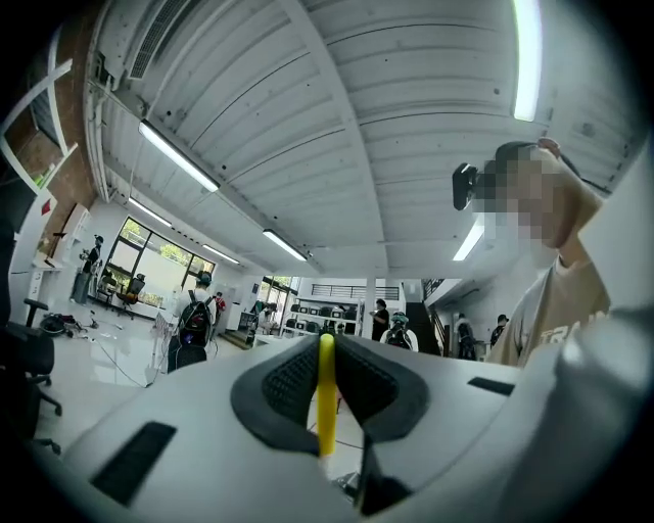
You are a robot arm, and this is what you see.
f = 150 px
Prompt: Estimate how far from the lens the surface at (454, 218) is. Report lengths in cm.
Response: About 186.6 cm

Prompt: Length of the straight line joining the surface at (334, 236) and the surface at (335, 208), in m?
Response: About 0.769 m

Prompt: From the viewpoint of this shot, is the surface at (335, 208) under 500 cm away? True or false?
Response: True

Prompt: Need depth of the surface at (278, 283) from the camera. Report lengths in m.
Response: About 5.123 m

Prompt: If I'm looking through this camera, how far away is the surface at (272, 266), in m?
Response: About 5.012 m

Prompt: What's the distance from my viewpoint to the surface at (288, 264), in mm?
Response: About 4675 mm

